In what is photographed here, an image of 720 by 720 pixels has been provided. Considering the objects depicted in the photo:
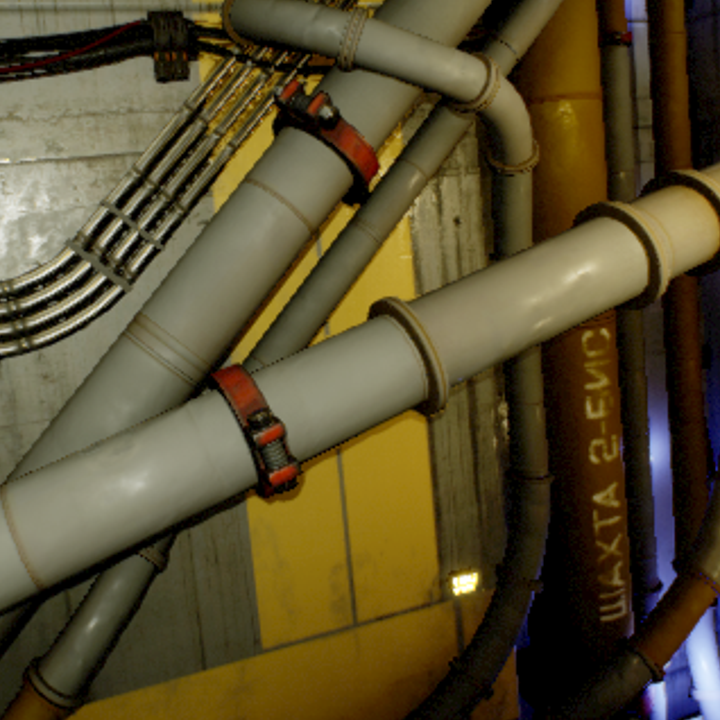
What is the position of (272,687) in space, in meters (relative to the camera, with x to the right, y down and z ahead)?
(-0.59, 2.09, 4.88)

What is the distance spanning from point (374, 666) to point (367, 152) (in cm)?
346

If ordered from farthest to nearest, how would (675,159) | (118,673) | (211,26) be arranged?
1. (675,159)
2. (118,673)
3. (211,26)

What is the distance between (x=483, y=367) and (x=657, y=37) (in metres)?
3.47

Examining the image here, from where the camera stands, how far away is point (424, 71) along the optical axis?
372 cm

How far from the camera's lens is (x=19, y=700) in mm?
3575

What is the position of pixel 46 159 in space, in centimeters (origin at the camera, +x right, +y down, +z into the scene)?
(-177, -114, 382)

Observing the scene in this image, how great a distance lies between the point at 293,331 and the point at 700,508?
3.95 meters

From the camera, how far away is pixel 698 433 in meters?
6.16

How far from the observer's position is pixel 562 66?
4852 mm

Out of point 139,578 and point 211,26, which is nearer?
point 139,578

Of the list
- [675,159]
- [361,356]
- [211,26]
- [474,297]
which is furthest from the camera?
[675,159]

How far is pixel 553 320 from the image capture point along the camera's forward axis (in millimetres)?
3902

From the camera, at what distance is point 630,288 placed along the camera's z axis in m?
4.10

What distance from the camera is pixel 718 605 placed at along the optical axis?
709cm

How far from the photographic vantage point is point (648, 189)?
456 cm

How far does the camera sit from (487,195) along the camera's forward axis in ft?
18.2

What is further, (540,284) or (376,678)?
(376,678)

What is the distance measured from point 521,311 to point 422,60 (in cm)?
139

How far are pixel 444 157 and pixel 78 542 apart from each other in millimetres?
3008

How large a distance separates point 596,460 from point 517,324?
200 cm

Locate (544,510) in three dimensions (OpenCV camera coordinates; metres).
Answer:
(1.22, 0.99, 5.25)

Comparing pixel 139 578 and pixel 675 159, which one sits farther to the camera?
pixel 675 159
